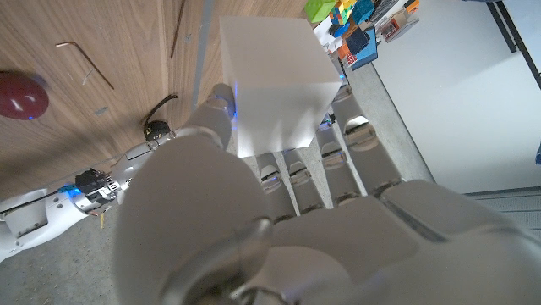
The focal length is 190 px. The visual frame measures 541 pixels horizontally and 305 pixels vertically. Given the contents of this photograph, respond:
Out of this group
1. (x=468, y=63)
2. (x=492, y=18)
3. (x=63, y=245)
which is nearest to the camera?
(x=63, y=245)

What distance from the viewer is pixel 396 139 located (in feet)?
6.317

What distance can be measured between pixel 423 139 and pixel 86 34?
2.561 meters

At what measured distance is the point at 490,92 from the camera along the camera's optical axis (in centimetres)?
152.2

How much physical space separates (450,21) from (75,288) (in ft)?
8.925

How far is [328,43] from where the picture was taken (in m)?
0.901

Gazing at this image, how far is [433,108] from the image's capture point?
1.840 m

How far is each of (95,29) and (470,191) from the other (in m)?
2.810

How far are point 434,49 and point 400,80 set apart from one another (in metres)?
0.326

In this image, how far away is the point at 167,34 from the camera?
0.319 meters

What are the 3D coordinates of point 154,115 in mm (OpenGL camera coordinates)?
(-321, 116, -513)

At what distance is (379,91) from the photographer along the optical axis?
199.2cm

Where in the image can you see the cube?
(272,80)

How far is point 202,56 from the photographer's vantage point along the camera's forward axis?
0.414 m

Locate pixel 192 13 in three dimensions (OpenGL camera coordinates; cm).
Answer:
(-13.1, 22.5, -31.0)

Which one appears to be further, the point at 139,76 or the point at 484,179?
the point at 484,179

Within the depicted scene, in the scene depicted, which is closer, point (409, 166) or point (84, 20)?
point (84, 20)

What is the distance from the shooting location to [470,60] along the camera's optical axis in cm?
153.2
